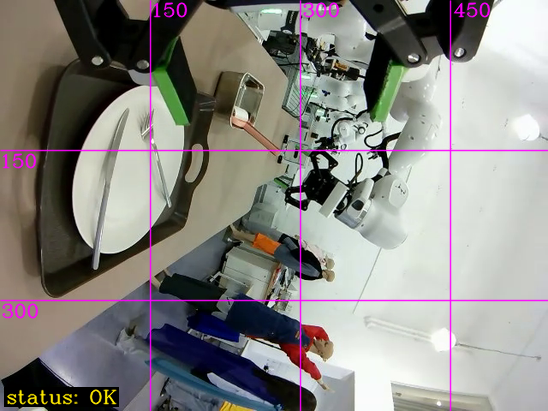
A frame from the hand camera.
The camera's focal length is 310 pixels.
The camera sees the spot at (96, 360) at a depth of 1.7m.
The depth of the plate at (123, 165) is 0.4m.
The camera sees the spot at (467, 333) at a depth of 4.4m.
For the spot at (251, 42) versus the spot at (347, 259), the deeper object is the spot at (347, 259).
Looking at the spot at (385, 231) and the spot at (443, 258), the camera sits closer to the spot at (385, 231).
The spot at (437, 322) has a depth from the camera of 4.6m.
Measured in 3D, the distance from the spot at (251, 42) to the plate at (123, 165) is 0.5m.
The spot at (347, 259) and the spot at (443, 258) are 1.6m apart.
